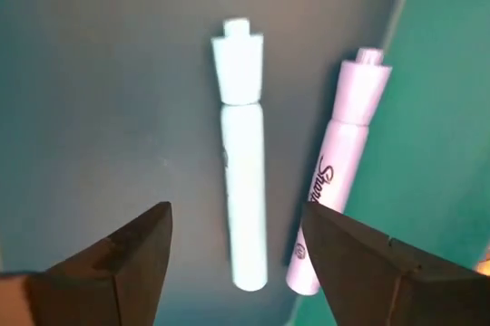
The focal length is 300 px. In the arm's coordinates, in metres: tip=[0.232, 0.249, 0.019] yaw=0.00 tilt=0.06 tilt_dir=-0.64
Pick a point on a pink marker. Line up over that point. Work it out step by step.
Pink marker: at (365, 75)
Spot straight below the gripper: (235, 195)
Error right in the picture ~ 0.050 m
Error up in the picture ~ 0.048 m
Picture right, in the arm's axes = (cos(yaw), sin(yaw)) = (cos(0.00), sin(0.00)) = (1.000, 0.000)
Picture up, in the arm's axes = (-sin(yaw), cos(yaw)) = (0.000, 1.000)
Move = error right * picture right + error up * picture up = 0.050 * (1.000, 0.000) + 0.048 * (0.000, 1.000) = (0.050, 0.048) m
New position = tip + move = (0.232, 0.249) + (0.050, 0.048) = (0.282, 0.297) m
Distance to move = sqrt(0.050**2 + 0.048**2) = 0.069 m
Lined up before moving (within 0.02 m)? 0.069 >= 0.02, so no
